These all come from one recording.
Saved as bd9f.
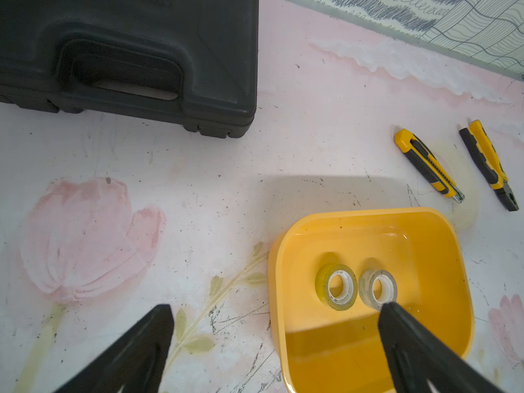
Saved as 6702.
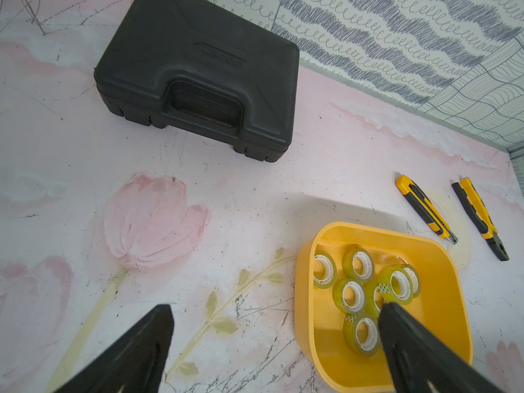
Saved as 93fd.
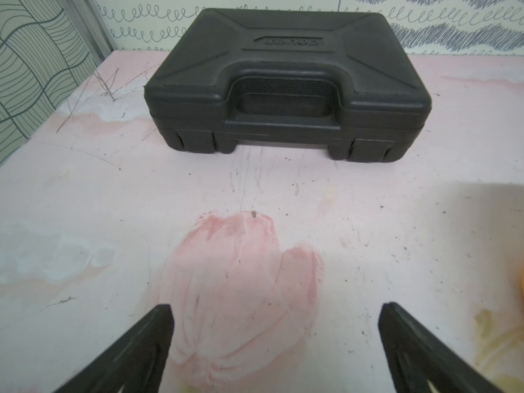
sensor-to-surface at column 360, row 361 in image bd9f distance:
25 centimeters
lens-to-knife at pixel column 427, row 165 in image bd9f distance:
33 centimeters
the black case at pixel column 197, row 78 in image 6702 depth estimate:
27 centimeters
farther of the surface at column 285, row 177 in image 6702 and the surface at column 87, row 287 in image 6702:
the surface at column 285, row 177 in image 6702
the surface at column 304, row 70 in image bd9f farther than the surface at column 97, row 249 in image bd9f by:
10 centimeters
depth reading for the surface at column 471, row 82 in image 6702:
45 centimeters
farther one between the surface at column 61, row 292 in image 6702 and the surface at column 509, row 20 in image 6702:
the surface at column 509, row 20 in image 6702
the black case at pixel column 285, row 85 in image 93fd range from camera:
19 centimeters
